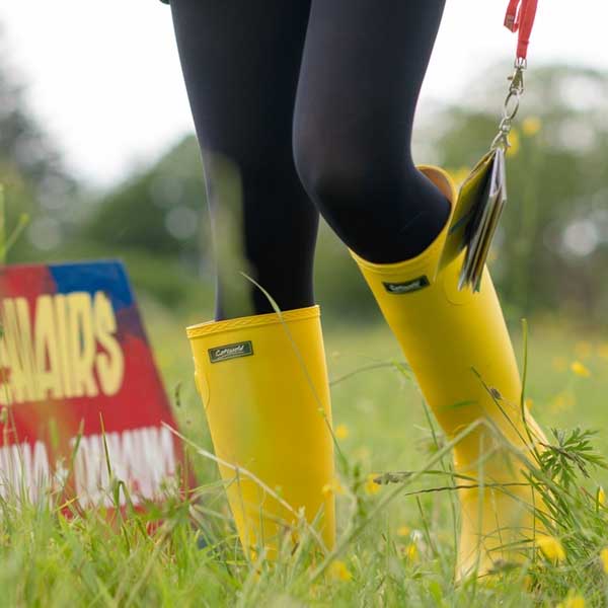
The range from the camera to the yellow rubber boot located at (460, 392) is 1.48 m.
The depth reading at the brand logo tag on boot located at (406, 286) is 1.42 m.
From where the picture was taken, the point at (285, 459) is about 1.48 m away.
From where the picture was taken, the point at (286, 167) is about 1.47 m away.
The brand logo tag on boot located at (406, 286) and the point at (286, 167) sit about 0.17 m from each other.
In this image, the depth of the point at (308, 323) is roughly 1.51 m.
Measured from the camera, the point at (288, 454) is 1.49 m away.
